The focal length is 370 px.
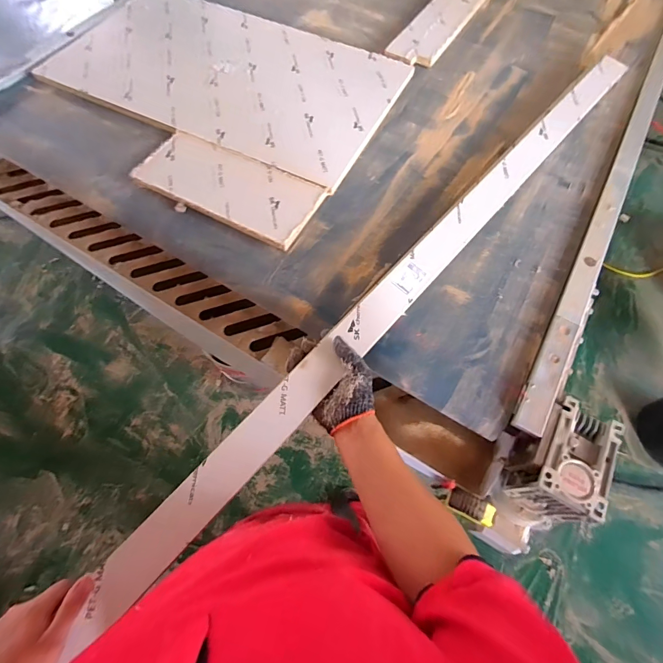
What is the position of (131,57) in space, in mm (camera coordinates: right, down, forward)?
(-513, -708, 938)

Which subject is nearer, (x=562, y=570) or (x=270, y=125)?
(x=270, y=125)

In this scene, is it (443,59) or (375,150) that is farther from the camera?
(443,59)

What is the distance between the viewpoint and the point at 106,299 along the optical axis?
6.195 feet

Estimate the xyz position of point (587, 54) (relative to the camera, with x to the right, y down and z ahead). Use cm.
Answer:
(74.0, -80.1, 101.7)

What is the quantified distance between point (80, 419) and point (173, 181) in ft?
4.304

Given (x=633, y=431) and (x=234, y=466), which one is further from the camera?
(x=633, y=431)

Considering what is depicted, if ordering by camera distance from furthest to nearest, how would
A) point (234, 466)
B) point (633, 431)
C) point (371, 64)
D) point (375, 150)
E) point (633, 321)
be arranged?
point (633, 321), point (633, 431), point (371, 64), point (375, 150), point (234, 466)

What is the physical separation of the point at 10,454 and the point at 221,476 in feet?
5.420

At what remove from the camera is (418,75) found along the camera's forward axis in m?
0.931

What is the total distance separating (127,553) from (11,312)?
1.966 metres

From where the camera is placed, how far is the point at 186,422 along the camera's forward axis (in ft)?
5.349

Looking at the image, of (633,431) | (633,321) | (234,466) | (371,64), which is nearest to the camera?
(234,466)

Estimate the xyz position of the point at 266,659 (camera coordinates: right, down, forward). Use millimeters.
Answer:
(-38, 191, 232)

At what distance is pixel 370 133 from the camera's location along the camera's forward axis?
2.697 feet

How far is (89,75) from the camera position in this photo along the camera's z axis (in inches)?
35.62

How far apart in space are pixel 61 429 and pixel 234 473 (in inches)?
58.59

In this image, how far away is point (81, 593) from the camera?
1.513ft

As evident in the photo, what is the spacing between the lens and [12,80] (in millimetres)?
915

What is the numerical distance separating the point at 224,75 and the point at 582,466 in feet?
3.587

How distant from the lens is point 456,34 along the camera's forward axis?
100.8 centimetres

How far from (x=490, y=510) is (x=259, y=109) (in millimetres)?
930

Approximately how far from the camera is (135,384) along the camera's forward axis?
163.5 centimetres
